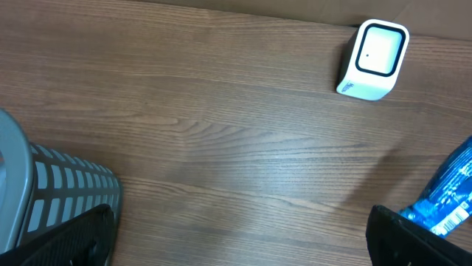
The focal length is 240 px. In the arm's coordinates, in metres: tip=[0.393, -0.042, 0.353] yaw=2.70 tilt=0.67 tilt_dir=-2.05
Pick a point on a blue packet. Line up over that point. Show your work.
Blue packet: at (441, 210)
Going straight down, the gripper lands at: (230, 193)
Error right in the picture: about 0.270 m
Error up in the picture: about -0.014 m
Picture right, in the arm's axes = (cos(yaw), sin(yaw)) = (cos(2.70), sin(2.70)) = (-0.904, 0.427)
Picture up, in the arm's axes = (-sin(yaw), cos(yaw)) = (-0.427, -0.904)
Move = error right * picture right + error up * picture up = 0.270 * (-0.904, 0.427) + (-0.014) * (-0.427, -0.904) = (-0.238, 0.128) m
Goal = tip + move = (0.393, -0.042) + (-0.238, 0.128) = (0.155, 0.086) m
Distance to move = sqrt((-0.238)^2 + 0.128^2) = 0.270 m
Lined up before moving (within 0.02 m)? 0.270 >= 0.02, so no
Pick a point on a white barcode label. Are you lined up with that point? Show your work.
White barcode label: at (458, 216)
Going straight down, the gripper lands at: (230, 193)
Error right in the picture: about 0.287 m
Error up in the picture: about -0.022 m
Picture right, in the arm's axes = (cos(yaw), sin(yaw)) = (cos(2.70), sin(2.70)) = (-0.904, 0.427)
Picture up, in the arm's axes = (-sin(yaw), cos(yaw)) = (-0.427, -0.904)
Move = error right * picture right + error up * picture up = 0.287 * (-0.904, 0.427) + (-0.022) * (-0.427, -0.904) = (-0.250, 0.142) m
Goal = tip + move = (0.393, -0.042) + (-0.250, 0.142) = (0.143, 0.100) m
Distance to move = sqrt((-0.250)^2 + 0.142^2) = 0.288 m
Lined up (within 0.02 m)? 0.288 >= 0.02, so no
